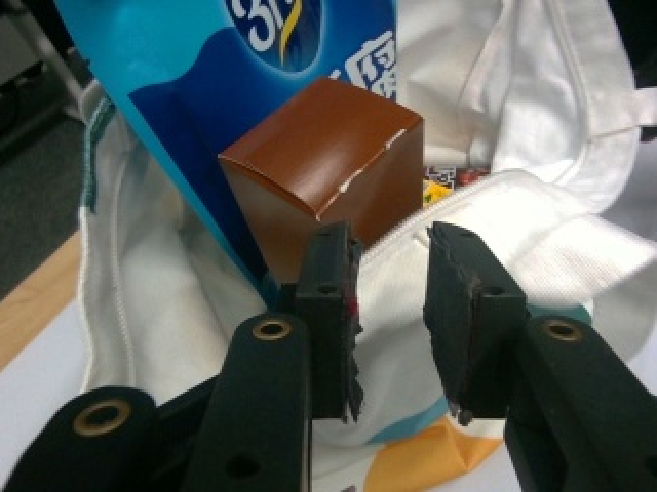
Point to a brown box, then give the depth in inches.
(325, 154), 6.0 in
camera to the spot at (391, 199) distance pls
Give it in inches.
About 6.7 in
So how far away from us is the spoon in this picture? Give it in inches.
Spoon not visible
